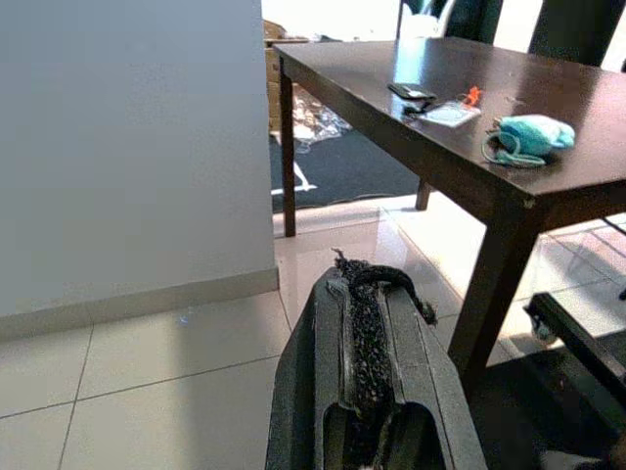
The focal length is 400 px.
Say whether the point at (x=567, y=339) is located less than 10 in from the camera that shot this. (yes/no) No.
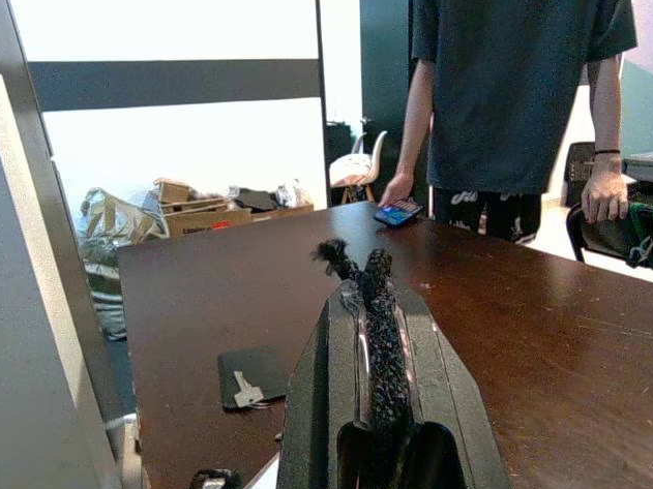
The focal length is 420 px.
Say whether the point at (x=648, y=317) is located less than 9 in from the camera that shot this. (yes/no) No.
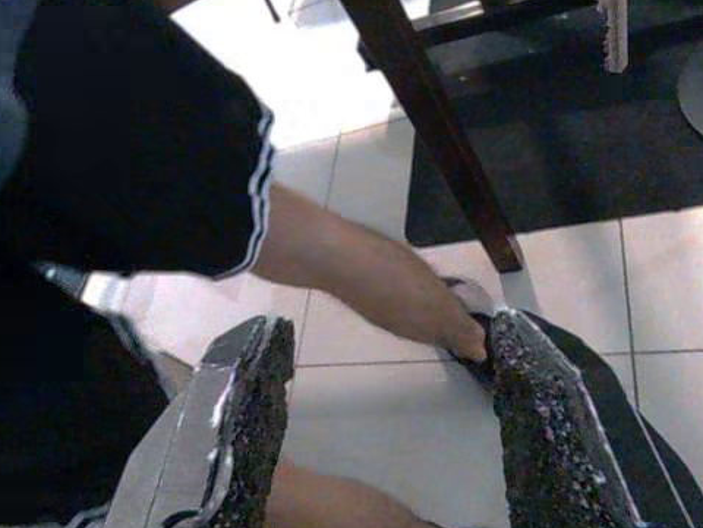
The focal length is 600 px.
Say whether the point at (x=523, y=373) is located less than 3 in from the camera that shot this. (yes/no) No.
